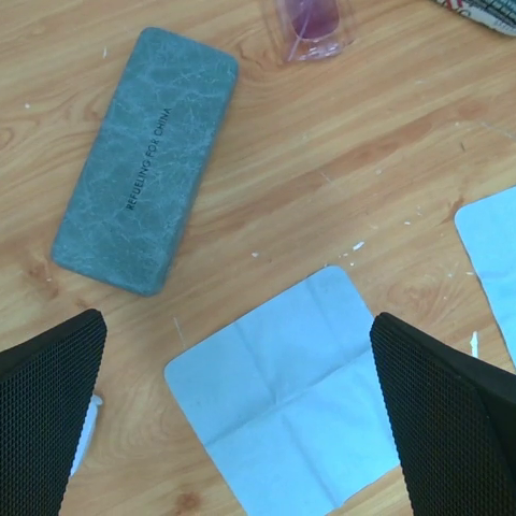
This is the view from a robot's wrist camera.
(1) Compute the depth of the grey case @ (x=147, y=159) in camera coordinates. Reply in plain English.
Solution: In this image, the depth of the grey case @ (x=147, y=159) is roughly 27.7 centimetres.
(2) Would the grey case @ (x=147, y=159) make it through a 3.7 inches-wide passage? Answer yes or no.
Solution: Yes
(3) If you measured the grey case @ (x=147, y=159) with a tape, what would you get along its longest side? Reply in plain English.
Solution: Based on the photo, the length of the grey case @ (x=147, y=159) is estimated at 15.9 centimetres.
